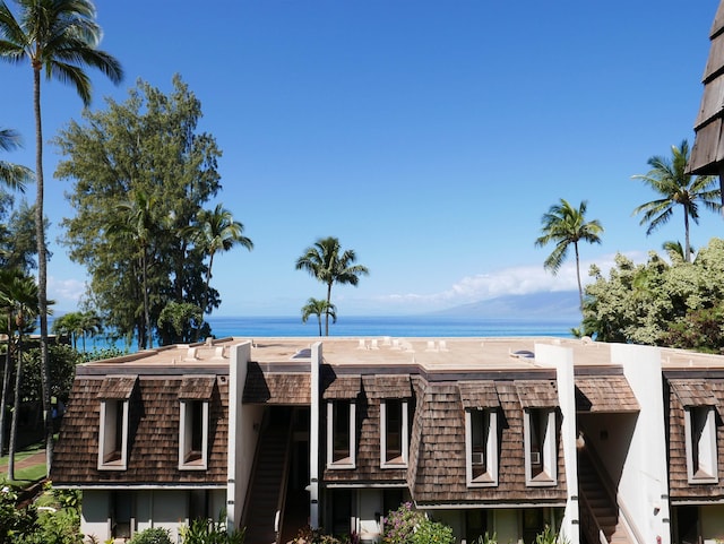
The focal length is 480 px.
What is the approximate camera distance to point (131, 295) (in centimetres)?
3981

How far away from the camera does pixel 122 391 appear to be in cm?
1422

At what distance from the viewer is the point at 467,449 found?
13.3m

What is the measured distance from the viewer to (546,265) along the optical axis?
40156mm

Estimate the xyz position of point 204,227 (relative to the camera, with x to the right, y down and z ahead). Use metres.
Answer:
(-12.72, -3.56, 38.31)

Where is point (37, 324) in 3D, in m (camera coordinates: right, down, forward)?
(-17.24, 2.77, 25.28)

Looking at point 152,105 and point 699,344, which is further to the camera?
point 152,105

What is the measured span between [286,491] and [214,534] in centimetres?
429

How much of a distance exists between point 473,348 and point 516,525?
9.90 metres

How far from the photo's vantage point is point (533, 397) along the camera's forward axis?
13.5 m

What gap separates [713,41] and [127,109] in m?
42.8

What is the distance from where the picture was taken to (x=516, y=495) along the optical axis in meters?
13.1

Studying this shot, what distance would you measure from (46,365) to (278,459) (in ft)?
38.7

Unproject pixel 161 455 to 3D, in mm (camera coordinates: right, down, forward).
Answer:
(-5953, 5433, 14086)

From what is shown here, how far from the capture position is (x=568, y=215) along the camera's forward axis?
1519 inches

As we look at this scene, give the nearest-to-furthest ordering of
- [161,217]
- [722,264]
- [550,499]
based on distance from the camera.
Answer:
[550,499], [722,264], [161,217]

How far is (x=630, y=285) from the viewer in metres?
30.2

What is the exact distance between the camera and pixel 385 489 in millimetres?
14977

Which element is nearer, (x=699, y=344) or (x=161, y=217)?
(x=699, y=344)

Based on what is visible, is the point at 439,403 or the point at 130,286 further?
the point at 130,286

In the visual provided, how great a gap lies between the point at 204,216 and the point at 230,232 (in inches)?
110

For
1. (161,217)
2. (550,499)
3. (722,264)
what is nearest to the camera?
(550,499)

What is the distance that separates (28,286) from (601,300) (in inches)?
1295
